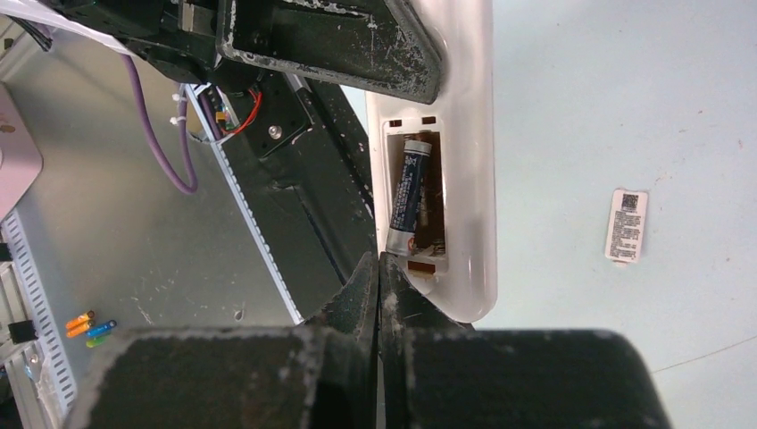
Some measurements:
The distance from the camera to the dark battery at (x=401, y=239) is 14.5 centimeters.
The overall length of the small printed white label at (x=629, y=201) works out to 5.5 centimeters.
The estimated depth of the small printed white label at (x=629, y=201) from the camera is 30.1 centimeters.
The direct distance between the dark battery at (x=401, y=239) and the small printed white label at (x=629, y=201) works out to 24.5 centimeters.
